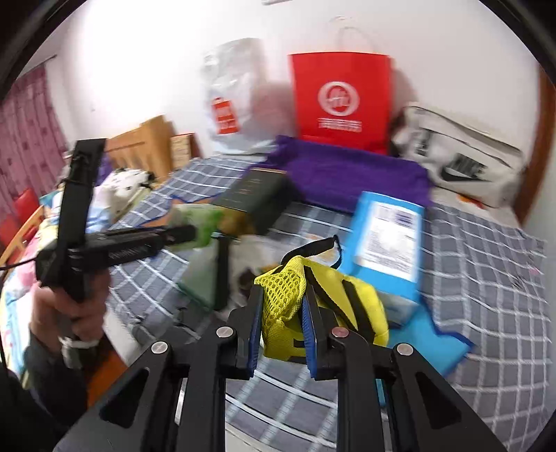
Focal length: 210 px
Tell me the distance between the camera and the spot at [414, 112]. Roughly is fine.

0.35 metres

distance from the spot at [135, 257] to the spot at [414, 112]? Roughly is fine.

0.55 metres

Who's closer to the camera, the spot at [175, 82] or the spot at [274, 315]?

The spot at [274, 315]

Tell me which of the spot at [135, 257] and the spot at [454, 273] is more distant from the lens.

The spot at [454, 273]

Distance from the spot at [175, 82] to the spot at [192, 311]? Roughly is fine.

0.95 metres

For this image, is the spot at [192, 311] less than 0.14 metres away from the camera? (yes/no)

No

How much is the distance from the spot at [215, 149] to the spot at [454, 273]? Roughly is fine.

0.68 metres

